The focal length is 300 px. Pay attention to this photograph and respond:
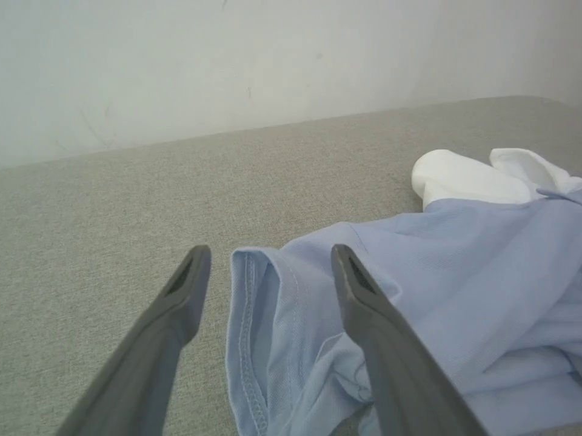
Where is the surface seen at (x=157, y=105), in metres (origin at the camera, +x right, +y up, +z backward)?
(-0.217, 0.183, -0.475)

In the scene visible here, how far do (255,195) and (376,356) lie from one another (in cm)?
22.1

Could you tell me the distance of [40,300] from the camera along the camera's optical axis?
19.5 centimetres

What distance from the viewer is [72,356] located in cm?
17.0

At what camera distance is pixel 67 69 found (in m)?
0.399

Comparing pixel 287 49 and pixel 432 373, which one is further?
pixel 287 49

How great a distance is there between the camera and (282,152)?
1.124 feet

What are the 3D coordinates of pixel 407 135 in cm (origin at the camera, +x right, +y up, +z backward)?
(14.7, 10.4, -38.2)

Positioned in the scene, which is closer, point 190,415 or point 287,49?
point 190,415

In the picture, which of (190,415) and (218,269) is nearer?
(190,415)

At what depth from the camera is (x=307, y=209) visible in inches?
10.41

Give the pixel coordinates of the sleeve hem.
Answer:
(250, 303)

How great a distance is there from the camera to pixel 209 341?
17.9 cm

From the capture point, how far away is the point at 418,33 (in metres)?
0.527

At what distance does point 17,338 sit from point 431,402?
0.233m

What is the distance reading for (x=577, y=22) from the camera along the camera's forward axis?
613mm

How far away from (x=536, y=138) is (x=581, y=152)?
0.054 meters

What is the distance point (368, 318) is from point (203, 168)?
0.279 meters
